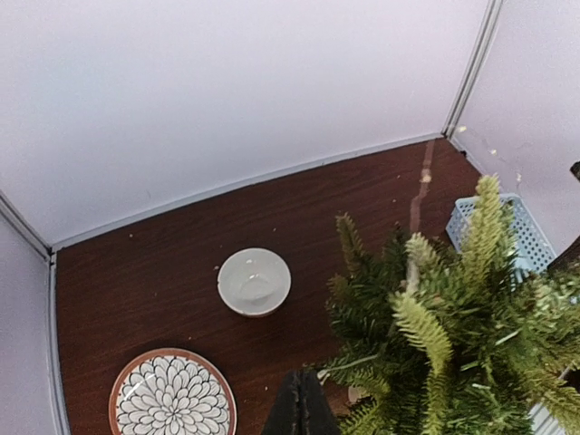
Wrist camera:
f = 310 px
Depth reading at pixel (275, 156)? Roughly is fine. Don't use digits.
Sixty-nine centimetres.
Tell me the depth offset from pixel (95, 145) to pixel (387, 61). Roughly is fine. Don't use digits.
Thirteen centimetres.
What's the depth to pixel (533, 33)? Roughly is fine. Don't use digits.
Forty-nine centimetres.
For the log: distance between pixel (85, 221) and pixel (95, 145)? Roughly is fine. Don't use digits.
Twenty-one centimetres.
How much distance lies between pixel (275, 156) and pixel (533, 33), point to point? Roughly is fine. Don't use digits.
Seventy-three centimetres.
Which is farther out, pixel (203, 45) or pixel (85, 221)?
Pixel (85, 221).
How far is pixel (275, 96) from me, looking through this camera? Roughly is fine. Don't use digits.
Fifty-seven centimetres.
